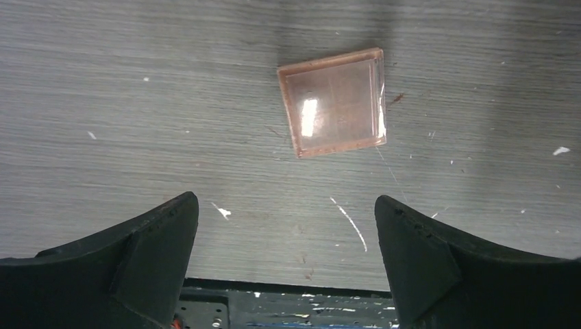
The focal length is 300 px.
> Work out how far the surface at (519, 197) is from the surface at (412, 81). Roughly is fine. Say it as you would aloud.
six inches
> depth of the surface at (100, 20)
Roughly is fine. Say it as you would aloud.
seven inches
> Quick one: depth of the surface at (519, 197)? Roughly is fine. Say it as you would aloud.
ten inches
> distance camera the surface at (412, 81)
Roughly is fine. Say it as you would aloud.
eight inches
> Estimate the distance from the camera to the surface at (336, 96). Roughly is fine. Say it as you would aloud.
eight inches
